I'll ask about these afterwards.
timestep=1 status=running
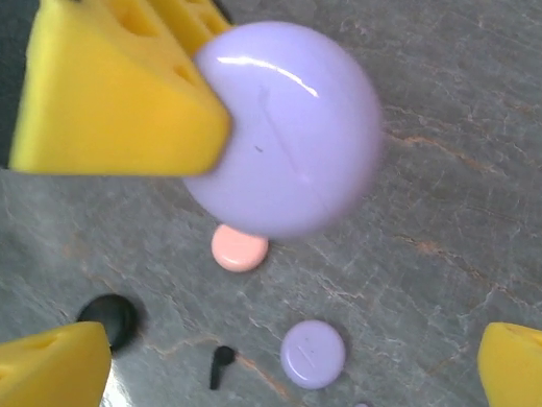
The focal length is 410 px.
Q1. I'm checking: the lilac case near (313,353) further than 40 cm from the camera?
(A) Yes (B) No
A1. B

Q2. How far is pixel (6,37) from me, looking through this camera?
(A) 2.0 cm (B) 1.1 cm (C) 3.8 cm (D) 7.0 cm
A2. D

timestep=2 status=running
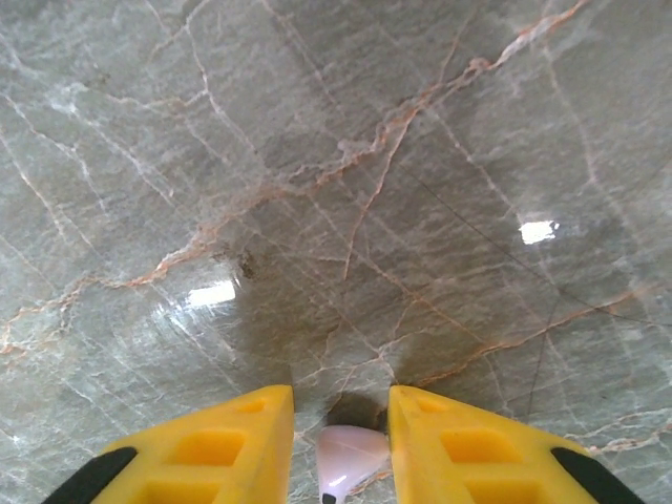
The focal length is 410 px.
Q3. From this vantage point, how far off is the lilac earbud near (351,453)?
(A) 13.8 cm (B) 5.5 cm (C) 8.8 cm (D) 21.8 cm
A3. C

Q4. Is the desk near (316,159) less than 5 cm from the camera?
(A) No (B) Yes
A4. A

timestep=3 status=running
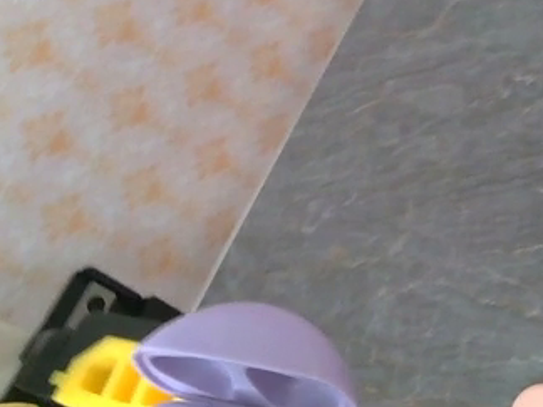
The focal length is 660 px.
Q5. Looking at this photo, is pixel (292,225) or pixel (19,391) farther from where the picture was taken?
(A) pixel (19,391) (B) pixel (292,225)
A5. B

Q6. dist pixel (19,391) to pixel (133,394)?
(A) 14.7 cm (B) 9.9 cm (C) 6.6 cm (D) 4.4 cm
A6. D

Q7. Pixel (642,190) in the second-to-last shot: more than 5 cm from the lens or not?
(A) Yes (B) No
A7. A

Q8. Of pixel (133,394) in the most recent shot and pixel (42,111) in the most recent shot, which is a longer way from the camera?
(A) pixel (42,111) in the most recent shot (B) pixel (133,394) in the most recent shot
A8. A

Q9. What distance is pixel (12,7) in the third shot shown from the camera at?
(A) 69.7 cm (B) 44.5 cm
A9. A

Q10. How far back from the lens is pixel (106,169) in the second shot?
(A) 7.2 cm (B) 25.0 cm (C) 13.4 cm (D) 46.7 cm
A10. A

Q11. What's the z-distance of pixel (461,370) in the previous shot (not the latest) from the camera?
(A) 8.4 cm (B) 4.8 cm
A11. A

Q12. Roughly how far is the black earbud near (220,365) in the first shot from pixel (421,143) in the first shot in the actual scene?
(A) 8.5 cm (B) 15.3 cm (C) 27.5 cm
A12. C

